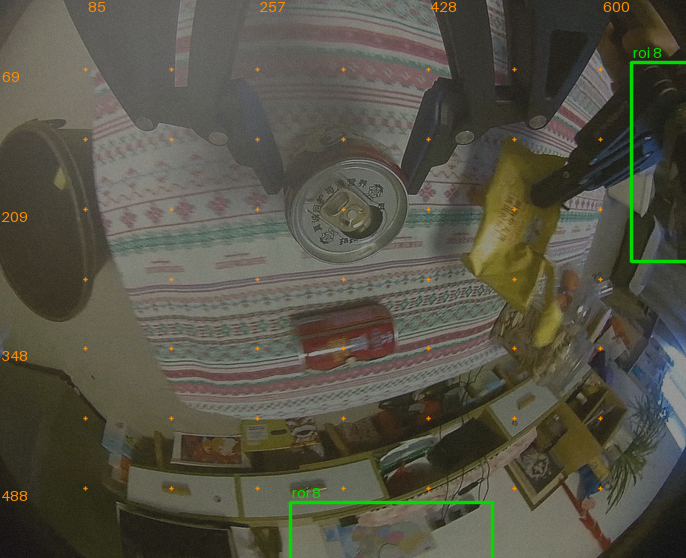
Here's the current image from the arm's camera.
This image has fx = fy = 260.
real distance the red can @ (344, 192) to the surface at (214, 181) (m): 0.121
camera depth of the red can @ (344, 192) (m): 0.092
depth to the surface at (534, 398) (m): 0.828
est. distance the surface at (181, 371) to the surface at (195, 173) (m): 0.217
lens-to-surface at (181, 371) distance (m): 0.237
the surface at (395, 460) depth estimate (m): 0.697
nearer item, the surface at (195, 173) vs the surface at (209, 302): surface at (195, 173)
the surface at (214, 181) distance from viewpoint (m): 0.166
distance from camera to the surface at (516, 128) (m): 0.204
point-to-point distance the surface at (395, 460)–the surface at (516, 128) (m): 0.970
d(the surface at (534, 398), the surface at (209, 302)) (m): 1.318
